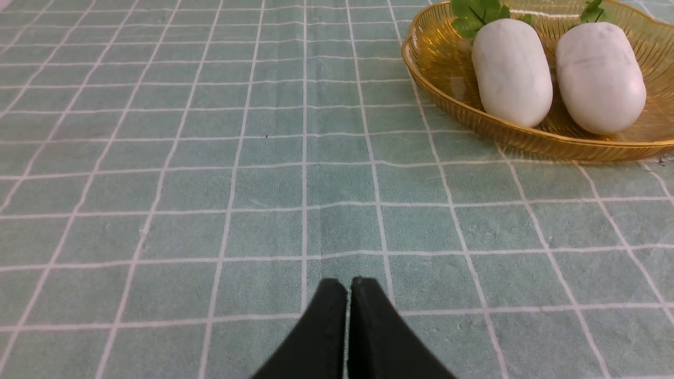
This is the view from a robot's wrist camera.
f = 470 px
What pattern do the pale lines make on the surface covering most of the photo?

The pale lines cross to make a grid of checks.

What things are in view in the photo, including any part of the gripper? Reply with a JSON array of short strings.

["checked tablecloth", "golden-brown basket", "pale rounded object with green leaves", "pale rounded object with green leaves", "black gripper fingers"]

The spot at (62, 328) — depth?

It's 23.8cm away.

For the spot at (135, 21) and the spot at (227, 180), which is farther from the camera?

The spot at (135, 21) lies farther out.

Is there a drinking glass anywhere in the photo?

No, there is no drinking glass in view.

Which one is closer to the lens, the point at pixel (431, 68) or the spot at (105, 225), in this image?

Going with the spot at (105, 225).

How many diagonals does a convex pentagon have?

A convex pentagon has five diagonals.

